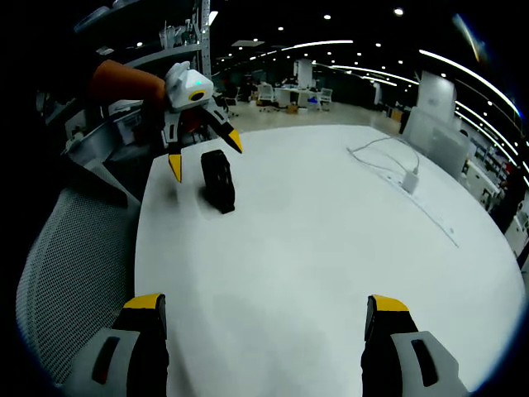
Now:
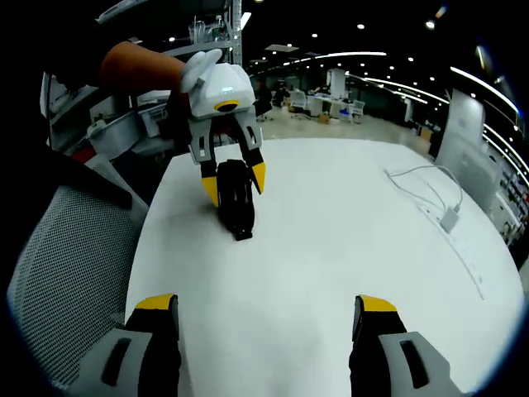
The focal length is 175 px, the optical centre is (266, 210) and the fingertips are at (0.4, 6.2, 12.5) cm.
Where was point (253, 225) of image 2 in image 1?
[234, 201]
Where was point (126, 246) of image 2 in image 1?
[125, 242]
